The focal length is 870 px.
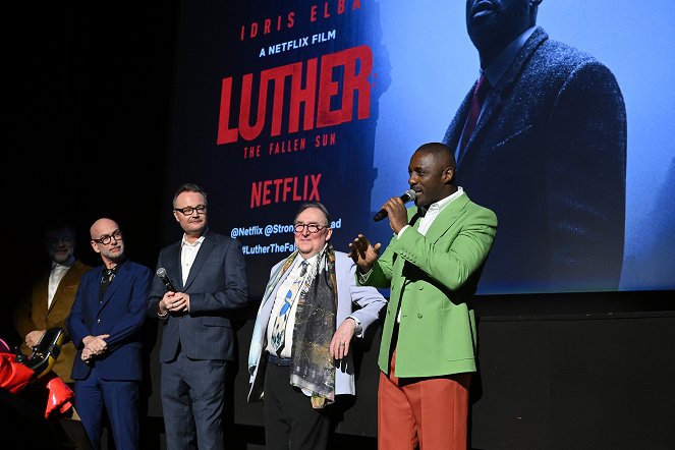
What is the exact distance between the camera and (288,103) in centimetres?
497

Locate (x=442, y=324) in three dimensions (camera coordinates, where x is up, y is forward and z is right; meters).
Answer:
(-0.33, 2.90, 0.35)

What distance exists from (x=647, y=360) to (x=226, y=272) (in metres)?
1.92

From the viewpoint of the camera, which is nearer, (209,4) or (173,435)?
(173,435)

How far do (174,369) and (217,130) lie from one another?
5.98 feet

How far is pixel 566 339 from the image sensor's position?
3.08 m

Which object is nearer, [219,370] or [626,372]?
[626,372]

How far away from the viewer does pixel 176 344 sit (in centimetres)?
394

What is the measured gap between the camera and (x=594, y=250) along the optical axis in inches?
143

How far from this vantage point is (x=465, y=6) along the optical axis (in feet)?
13.9

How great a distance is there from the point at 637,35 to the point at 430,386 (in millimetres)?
1786

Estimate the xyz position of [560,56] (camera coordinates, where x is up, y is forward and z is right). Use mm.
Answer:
(754, 3889, 998)

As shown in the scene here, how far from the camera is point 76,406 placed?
430 cm

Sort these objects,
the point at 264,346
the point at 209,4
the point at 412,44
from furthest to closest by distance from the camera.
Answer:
the point at 209,4
the point at 412,44
the point at 264,346

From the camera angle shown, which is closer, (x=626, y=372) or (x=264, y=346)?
(x=626, y=372)

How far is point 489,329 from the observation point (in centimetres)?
326

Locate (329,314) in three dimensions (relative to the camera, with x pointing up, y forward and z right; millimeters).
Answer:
(-357, 3479, -33)

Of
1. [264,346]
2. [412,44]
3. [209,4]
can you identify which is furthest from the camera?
[209,4]

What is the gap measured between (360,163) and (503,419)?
1.79 m

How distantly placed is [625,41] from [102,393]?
9.65 ft

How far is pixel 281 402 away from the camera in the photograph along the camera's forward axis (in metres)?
3.46

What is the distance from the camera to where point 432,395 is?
286cm

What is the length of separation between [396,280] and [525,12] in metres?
1.62
